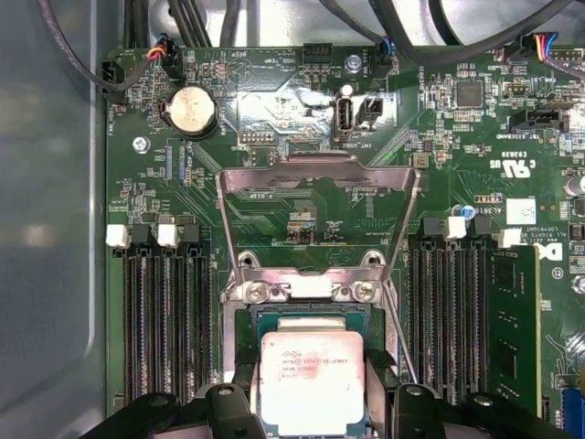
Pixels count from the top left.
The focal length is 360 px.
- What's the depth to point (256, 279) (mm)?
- 155 millimeters
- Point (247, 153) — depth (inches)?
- 6.4 inches
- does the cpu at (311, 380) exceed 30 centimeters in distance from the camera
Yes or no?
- No
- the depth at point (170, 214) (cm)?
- 16.1 centimeters
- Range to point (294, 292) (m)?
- 0.155 meters
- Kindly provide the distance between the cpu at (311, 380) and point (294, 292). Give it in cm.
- 3.7 centimeters
